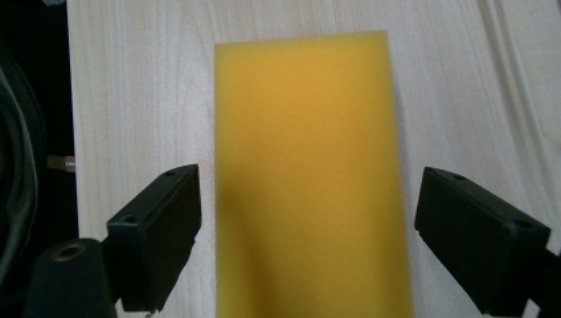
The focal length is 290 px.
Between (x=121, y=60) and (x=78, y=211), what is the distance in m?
0.084

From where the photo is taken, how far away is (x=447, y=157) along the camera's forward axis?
0.443 ft

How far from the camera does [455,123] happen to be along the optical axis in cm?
13.7

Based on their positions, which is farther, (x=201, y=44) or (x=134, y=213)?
(x=201, y=44)

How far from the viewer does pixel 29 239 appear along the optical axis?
231mm

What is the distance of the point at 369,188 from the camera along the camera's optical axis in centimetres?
10.4

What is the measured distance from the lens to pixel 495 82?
5.40 inches

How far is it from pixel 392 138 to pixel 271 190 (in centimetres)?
4.8

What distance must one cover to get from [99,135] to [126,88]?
0.029 meters

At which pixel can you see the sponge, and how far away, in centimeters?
(310, 179), 10.5 centimeters

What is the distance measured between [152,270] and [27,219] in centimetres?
23.8

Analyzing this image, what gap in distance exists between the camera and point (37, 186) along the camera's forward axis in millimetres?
236

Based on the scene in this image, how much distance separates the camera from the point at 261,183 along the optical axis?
0.107 meters

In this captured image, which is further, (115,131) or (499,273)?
(115,131)

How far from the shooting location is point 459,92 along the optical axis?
5.44 inches

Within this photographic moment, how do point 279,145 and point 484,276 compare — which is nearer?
point 484,276

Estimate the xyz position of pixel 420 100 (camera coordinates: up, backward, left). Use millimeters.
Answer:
(29, -140, -68)

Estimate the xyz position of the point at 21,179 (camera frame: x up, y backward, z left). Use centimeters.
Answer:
(-1.7, -23.0, 20.8)
